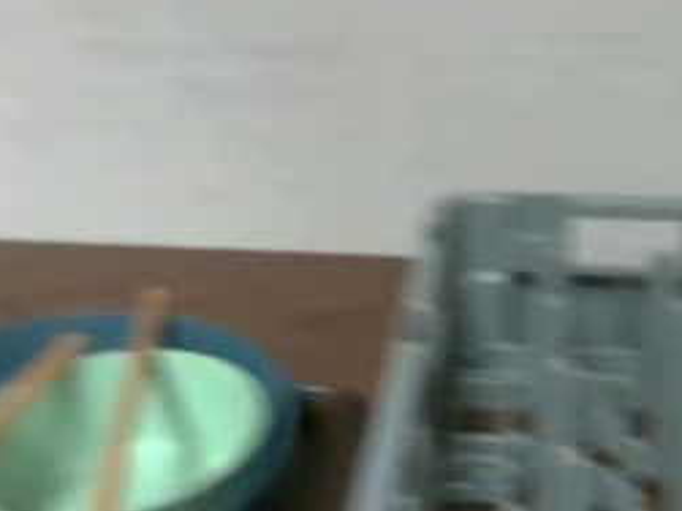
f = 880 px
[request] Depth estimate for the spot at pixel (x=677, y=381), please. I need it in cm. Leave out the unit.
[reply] 36
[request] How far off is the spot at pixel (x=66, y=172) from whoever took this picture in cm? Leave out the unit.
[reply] 66
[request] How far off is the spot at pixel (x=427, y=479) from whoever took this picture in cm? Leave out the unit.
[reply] 31
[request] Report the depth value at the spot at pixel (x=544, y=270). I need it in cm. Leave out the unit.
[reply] 45
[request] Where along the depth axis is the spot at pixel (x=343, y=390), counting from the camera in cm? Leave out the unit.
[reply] 47
